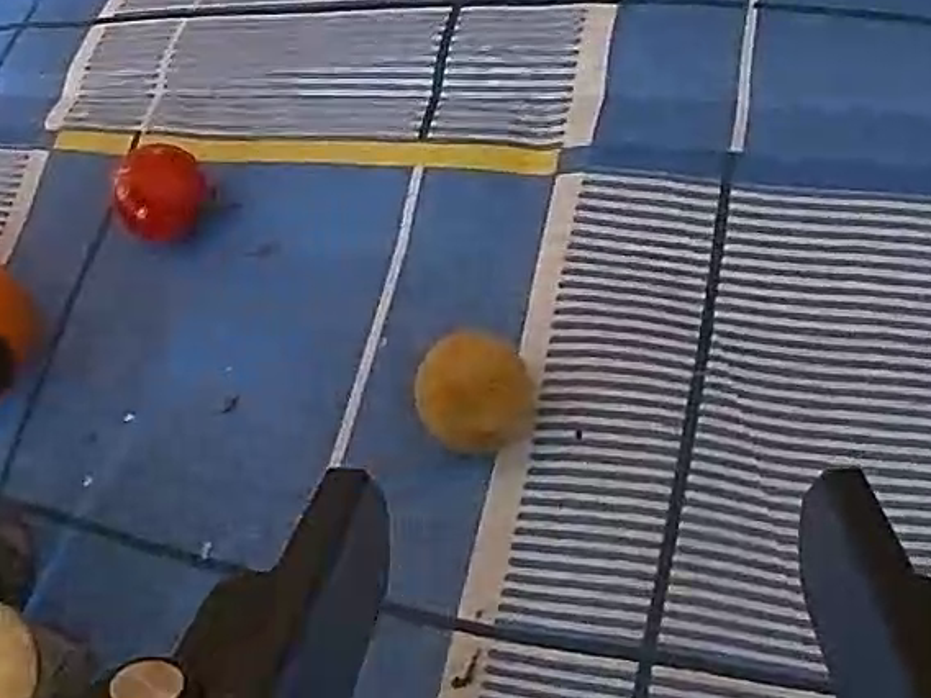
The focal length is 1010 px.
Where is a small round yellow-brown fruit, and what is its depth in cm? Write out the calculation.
Position in the image: (471, 390)
Opposite edges: (438, 341), (507, 444)
Span in the image = sqrt((507 - 438)^2 + (444 - 341)^2) = 124 px
Real span ≈ 2.5 cm
Depth = focal length * real span / span in the image = 1010 * 2.5 / 124 = 20.4 cm
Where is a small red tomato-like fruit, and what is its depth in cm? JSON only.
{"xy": [163, 190], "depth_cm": 24.1}
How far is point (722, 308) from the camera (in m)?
0.211
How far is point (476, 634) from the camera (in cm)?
18.5
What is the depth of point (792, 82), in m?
0.237
